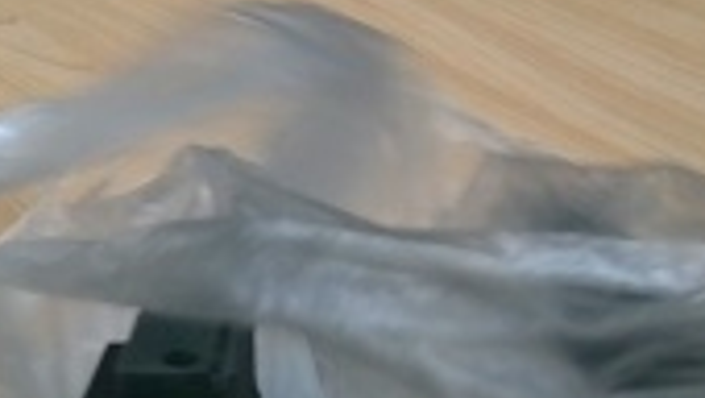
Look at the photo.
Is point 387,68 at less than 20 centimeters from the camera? No
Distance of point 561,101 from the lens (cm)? Around 38.4 centimeters
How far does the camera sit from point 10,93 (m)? Around 0.408 meters
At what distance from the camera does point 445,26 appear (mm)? Around 423 millimeters
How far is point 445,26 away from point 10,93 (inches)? Around 8.0 inches
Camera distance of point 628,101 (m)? Around 0.381 meters
